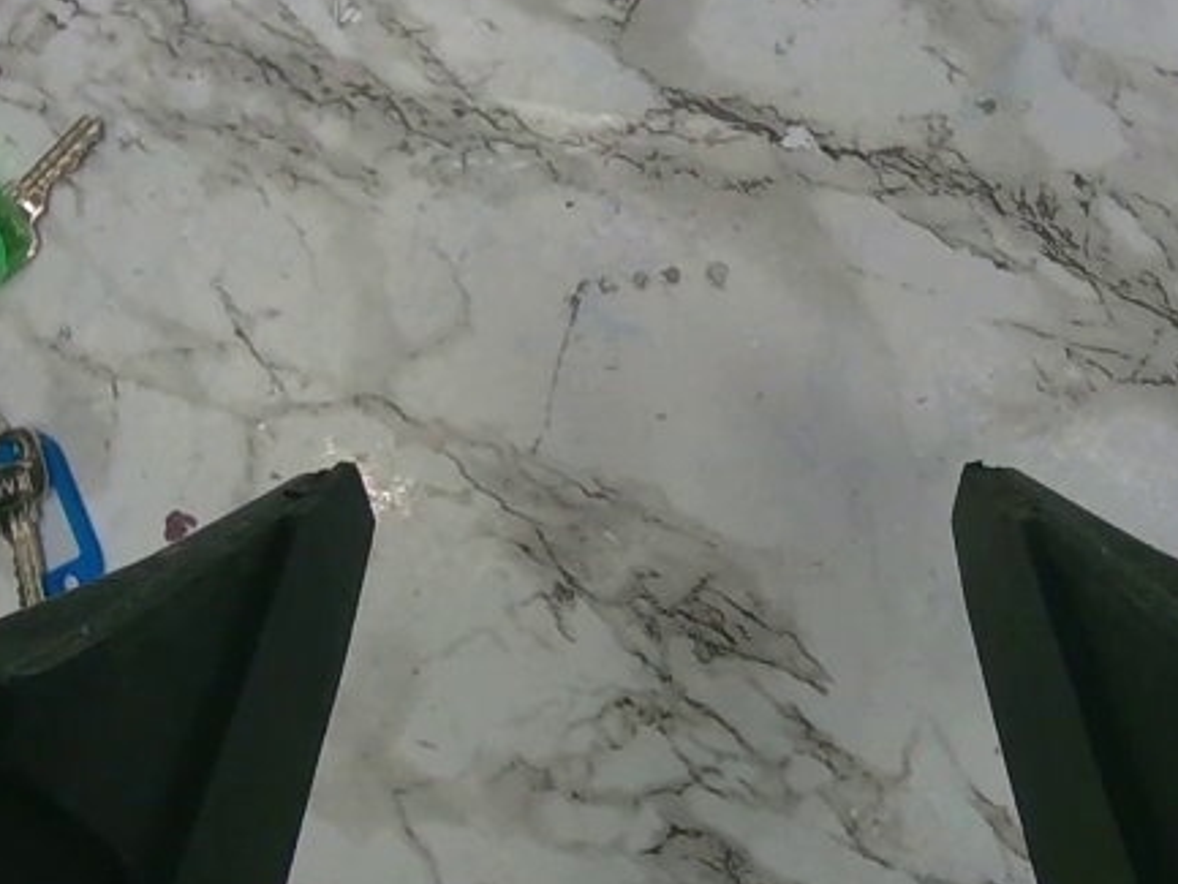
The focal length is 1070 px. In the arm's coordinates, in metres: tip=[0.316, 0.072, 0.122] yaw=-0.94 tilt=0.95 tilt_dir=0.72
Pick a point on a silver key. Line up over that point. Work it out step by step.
Silver key: pixel (1, 463)
Going straight down, the gripper lands at: (734, 472)
Offset right in the image ≈ -0.198 m
Offset up in the image ≈ 0.003 m
Image right, in the arm's axes = (cos(yaw), sin(yaw)) = (cos(-0.94), sin(-0.94)) = (0.590, -0.808)
Image up, in the arm's axes = (-sin(yaw), cos(yaw)) = (0.808, 0.590)
Move = offset right × image right + offset up × image up = -0.198 × (0.590, -0.808) + 0.003 × (0.808, 0.590) = (-0.114, 0.162) m
Goal = tip + move = (0.316, 0.072) + (-0.114, 0.162) = (0.202, 0.234) m
Length of the move = √((-0.114)² + 0.162²) = 0.198 m
Lined up already (within 0.02 m)? 0.198 ≥ 0.02, so no
